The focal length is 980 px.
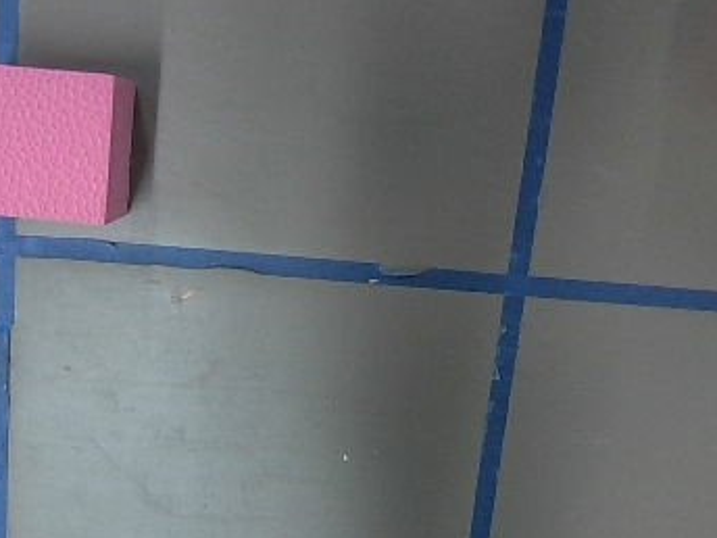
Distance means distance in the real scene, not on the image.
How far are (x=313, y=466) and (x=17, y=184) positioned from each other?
195mm

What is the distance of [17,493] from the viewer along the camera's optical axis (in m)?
0.46

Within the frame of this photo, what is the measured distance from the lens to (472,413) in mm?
474

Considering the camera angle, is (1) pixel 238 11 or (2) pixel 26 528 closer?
(1) pixel 238 11

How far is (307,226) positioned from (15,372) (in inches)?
6.16

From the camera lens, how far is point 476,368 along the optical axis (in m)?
0.47

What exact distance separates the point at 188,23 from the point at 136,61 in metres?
0.03

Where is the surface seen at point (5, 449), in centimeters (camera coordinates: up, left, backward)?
(-8.8, 17.3, -46.0)

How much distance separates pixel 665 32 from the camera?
17.85 inches

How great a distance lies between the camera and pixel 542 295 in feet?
1.53

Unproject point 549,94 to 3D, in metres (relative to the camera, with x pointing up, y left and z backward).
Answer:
(0.077, -0.085, -0.454)

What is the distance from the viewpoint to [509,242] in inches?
18.22

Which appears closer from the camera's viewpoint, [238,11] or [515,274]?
[238,11]

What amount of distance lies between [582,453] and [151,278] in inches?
8.88

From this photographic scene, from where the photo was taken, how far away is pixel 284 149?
44.8cm

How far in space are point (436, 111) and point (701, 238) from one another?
0.14m

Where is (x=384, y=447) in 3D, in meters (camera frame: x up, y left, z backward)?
(-0.087, -0.013, -0.474)

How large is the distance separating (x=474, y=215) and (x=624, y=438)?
0.13m

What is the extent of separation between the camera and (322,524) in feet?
1.57

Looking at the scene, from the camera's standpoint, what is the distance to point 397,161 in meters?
0.45
